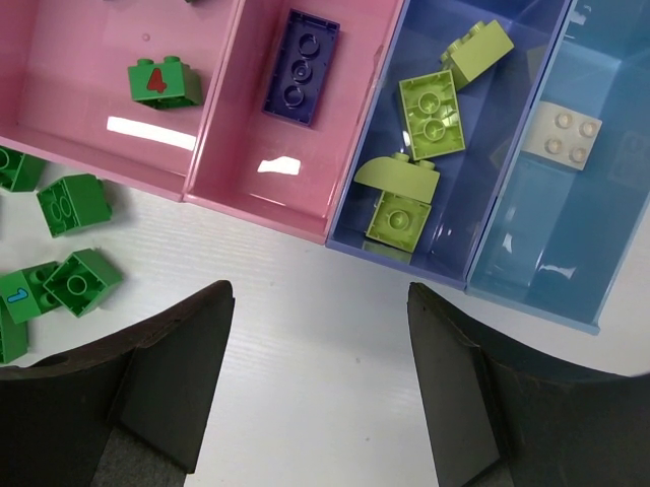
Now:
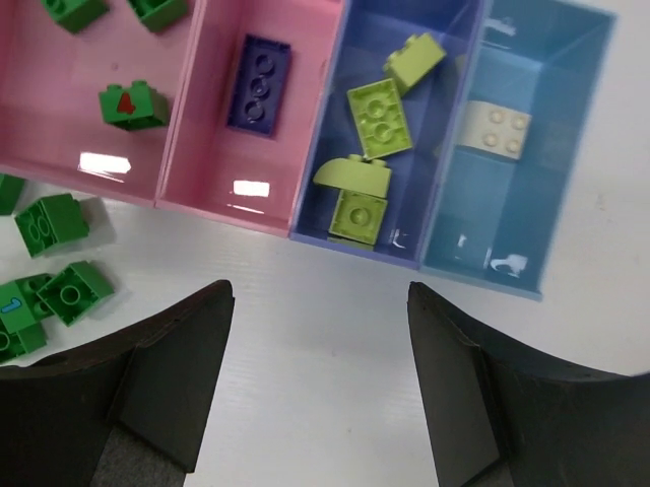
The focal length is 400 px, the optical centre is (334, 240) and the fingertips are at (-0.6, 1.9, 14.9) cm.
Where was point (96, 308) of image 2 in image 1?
[104, 297]
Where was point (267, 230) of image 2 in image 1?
[301, 235]
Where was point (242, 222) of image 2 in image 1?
[274, 224]
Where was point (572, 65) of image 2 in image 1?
out of view
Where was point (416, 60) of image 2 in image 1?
[481, 51]
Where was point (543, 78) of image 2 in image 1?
[621, 79]
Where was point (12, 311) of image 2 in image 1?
[18, 302]
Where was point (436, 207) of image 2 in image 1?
[491, 221]
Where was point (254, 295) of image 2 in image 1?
[275, 291]
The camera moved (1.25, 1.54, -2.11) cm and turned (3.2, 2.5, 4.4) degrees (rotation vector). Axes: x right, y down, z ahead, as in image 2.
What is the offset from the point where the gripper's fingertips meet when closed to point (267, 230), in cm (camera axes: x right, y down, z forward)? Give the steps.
Match in image 1: (301, 235)
Lens distortion: small
Corrected for the turn = (301, 235) rotated by (-3.2, -2.5, -4.4) degrees = (284, 261)
Shift in y = 261 − 230 = 31 px
Pixels from centre = 261 − 240 = 21 px
Depth = (focal length × move down − pixels from centre × move ahead) / shift = (400 × 1.54 − 21 × (-2.11)) / 31 = (616 − (-44.31)) / 31 = 660.31 / 31 = 21.3 cm
Right of the camera = (x − centre x) × depth / focal length = (267 − 334) × 21.3 / 400 = -3.6 cm
Down from the camera = (y − centre y) × depth / focal length = (230 − 240) × 21.3 / 400 = -0.5 cm
Offset = (right, down, depth) − fingertips = (-3.6, -0.5, 21.3) − (-0.6, 1.9, 14.9) = (-3.0, -2.4, 6.4) cm
Would the fingertips close on that exact spot? no
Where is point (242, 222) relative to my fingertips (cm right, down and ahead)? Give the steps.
Match in image 1: (274, 224)
Lens distortion: small
Corrected for the turn = (274, 224) rotated by (-3.2, -2.5, -4.4) degrees = (256, 252)
Shift in y = 252 − 222 = 30 px
Pixels from centre = 252 − 240 = 12 px
Depth = (focal length × move down − pixels from centre × move ahead) / shift = (400 × 1.54 − 12 × (-2.11)) / 30 = (616 − (-25.32)) / 30 = 641.32 / 30 = 21.4 cm
Right of the camera = (x − centre x) × depth / focal length = (242 − 334) × 21.4 / 400 = -4.9 cm
Down from the camera = (y − centre y) × depth / focal length = (222 − 240) × 21.4 / 400 = -1.0 cm
Offset = (right, down, depth) − fingertips = (-4.9, -1.0, 21.4) − (-0.6, 1.9, 14.9) = (-4.3, -2.9, 6.5) cm
Would the fingertips close on that exact spot? no
